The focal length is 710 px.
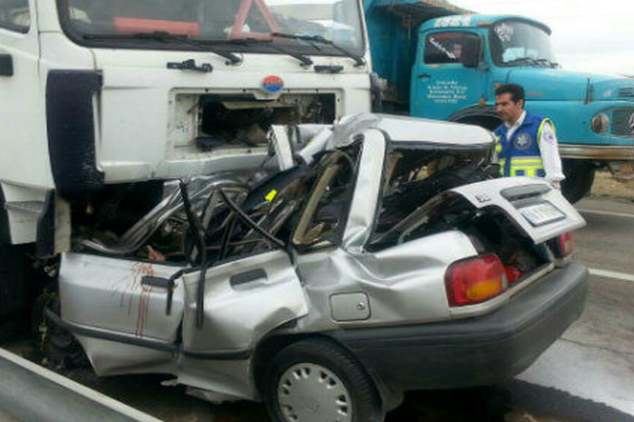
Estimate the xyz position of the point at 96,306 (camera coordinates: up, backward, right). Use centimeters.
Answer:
(-45, -334, -104)

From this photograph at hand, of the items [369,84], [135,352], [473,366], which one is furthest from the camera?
[369,84]

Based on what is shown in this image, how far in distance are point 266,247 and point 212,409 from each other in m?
0.98

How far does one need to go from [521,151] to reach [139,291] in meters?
3.00

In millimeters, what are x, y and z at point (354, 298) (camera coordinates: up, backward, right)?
(-343, -2786, 148)

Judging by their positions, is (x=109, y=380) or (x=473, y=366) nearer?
(x=473, y=366)

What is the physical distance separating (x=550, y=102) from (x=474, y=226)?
5.60 metres

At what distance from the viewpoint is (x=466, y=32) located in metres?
8.97

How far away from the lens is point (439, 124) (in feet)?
11.2

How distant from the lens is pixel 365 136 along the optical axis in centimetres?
303

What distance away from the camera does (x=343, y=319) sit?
2.80 metres

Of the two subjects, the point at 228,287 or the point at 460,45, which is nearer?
the point at 228,287

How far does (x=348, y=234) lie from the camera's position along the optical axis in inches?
112

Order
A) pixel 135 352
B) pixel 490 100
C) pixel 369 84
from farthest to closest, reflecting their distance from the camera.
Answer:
pixel 490 100
pixel 369 84
pixel 135 352

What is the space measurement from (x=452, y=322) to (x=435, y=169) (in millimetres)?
1206

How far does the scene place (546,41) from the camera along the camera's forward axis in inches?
376

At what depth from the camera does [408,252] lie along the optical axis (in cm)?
276

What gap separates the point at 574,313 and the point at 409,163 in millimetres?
1064

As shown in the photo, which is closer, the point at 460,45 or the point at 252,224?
the point at 252,224

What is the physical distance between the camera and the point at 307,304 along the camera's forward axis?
2.85 m

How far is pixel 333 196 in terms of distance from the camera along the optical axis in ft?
10.8

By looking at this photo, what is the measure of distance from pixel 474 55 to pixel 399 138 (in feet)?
20.5

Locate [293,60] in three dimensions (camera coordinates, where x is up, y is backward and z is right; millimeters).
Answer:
(873, -4086, -135)
